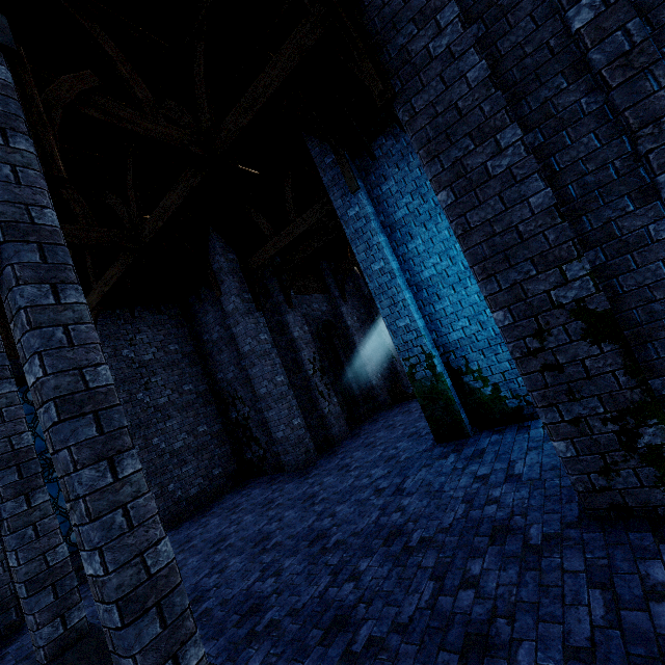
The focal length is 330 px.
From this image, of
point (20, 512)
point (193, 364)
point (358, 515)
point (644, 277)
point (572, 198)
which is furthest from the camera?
point (193, 364)

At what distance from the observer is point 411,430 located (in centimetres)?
974

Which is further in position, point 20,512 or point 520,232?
point 20,512

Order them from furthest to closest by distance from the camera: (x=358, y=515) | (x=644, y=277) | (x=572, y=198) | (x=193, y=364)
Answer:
1. (x=193, y=364)
2. (x=358, y=515)
3. (x=572, y=198)
4. (x=644, y=277)

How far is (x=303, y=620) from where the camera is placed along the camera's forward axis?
3.82m

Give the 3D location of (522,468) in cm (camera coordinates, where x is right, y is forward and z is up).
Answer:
(298, 523, -213)

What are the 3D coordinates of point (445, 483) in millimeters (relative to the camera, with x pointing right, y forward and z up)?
(1936, 5711, -2597)

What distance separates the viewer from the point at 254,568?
548cm

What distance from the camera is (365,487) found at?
23.1 feet

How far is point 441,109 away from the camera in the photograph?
3.81m

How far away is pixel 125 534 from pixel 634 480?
4714 mm

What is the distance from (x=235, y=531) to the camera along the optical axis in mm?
7508

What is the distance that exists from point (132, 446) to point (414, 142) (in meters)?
4.47

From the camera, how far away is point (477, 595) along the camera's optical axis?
10.5ft

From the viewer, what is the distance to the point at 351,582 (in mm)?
4141

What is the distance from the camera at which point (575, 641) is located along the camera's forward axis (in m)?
2.46

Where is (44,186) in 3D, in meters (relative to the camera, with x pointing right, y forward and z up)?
(-2.82, 3.26, 1.43)

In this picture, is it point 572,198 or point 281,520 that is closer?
point 572,198

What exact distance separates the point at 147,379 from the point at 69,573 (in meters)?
7.10

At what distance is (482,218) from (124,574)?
4.71m

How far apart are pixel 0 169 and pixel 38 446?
8.59 metres

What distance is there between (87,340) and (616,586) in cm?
499

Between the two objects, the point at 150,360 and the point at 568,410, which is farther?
the point at 150,360
